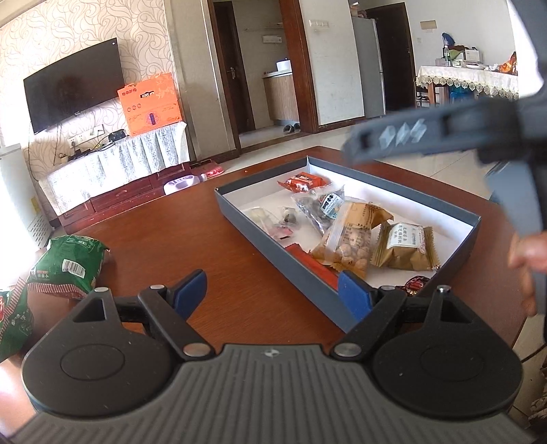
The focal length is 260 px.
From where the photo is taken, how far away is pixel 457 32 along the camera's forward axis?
2696mm

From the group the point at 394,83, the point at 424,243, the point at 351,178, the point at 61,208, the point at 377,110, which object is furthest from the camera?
the point at 394,83

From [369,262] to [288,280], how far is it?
0.257 ft

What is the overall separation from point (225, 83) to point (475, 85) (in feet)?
8.022

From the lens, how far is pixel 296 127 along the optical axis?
324.5cm

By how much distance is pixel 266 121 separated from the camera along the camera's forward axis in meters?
3.929

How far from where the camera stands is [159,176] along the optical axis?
179.2 cm

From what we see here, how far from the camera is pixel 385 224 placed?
231mm

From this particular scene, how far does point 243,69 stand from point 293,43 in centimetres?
119.7

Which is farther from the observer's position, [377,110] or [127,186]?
[377,110]

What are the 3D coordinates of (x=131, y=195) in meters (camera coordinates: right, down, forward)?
(-1.116, -0.140, 1.731)

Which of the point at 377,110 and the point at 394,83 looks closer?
the point at 377,110

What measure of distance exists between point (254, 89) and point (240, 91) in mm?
228

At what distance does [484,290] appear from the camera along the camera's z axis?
168 millimetres

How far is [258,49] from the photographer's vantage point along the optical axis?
345.9 centimetres

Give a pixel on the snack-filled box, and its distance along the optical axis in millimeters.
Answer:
(239,218), 301 millimeters

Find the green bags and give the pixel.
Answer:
[68, 266]

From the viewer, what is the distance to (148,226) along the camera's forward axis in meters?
0.391

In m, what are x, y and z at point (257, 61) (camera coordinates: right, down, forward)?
(-0.312, -2.388, 3.525)
